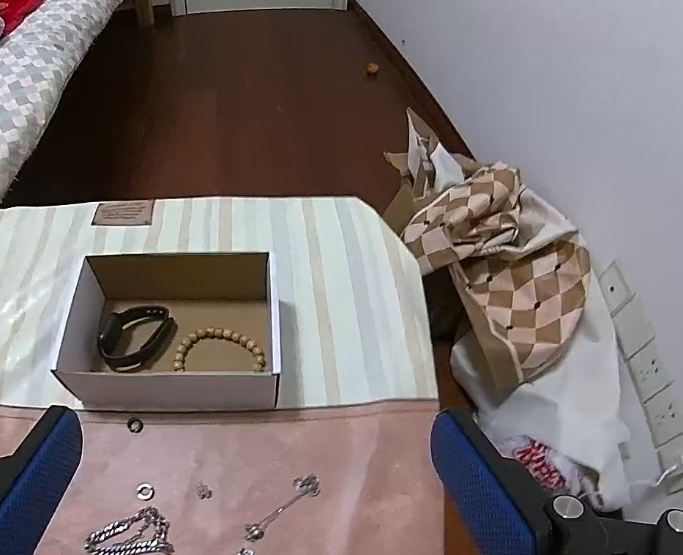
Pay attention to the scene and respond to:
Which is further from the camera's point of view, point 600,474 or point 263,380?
point 600,474

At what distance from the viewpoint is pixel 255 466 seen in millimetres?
346

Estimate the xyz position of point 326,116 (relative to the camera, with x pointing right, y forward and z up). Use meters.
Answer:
(-0.036, 1.472, 0.548)

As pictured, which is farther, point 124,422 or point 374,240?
point 374,240

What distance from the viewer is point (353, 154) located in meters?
1.356

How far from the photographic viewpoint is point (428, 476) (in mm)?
362

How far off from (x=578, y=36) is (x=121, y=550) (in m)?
1.087

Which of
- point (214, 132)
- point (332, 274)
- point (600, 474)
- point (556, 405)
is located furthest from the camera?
point (214, 132)

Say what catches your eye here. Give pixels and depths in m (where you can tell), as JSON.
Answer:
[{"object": "silver chain bracelet", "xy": [131, 539]}, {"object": "silver pin", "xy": [282, 507], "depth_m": 0.328}, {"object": "open cardboard box", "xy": [178, 383], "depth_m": 0.322}, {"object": "tiny earring", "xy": [204, 491], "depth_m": 0.324}, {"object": "black wristband", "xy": [135, 339], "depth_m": 0.397}, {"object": "wooden bead bracelet", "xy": [220, 350]}]

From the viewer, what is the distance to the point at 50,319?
39.1 centimetres

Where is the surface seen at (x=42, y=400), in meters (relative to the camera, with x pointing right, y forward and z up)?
(-0.273, 0.341, -0.116)

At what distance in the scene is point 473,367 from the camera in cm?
83.3

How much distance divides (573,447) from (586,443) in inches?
0.94

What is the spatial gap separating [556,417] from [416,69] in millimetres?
1373

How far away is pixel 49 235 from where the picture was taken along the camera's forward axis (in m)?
0.458

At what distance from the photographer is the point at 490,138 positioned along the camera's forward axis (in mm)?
1195

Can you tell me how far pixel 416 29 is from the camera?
1520mm

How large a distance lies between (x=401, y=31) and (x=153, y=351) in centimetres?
171.9
